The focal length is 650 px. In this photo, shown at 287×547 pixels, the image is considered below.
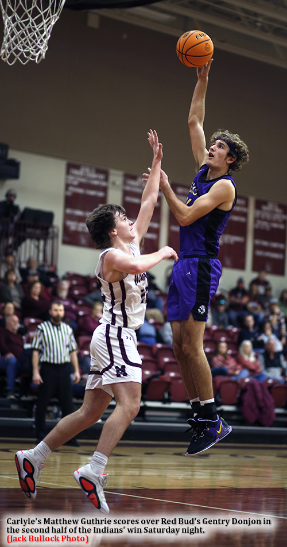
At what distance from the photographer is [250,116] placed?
1955 centimetres

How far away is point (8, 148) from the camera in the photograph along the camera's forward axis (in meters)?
15.6

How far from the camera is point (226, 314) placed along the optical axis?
16000 millimetres

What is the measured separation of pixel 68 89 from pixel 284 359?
8.49 meters

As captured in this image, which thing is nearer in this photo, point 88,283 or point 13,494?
point 13,494

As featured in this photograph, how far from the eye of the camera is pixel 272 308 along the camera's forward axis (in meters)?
16.3

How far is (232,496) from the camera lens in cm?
491

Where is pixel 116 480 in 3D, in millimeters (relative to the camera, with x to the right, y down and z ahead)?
(-238, 1812, 5707)

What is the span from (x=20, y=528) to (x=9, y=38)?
5179 millimetres

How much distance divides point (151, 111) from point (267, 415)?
9657 millimetres

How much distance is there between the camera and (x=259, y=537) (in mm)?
3434

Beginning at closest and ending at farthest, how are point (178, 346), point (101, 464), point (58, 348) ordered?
point (101, 464), point (178, 346), point (58, 348)

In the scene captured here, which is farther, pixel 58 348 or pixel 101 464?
pixel 58 348

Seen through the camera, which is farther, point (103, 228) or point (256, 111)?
point (256, 111)

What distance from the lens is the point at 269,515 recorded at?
13.4ft

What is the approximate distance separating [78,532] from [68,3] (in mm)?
9605

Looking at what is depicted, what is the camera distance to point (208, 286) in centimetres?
472

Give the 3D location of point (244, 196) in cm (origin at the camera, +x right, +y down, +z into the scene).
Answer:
(301, -231, 1950)

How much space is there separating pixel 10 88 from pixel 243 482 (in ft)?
40.1

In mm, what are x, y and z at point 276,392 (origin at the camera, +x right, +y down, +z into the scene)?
(2447, 2199, 12023)

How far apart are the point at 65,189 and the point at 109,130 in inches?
81.2

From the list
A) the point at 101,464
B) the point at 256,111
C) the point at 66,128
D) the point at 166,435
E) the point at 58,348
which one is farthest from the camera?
the point at 256,111

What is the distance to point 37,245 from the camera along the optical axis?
51.1 feet
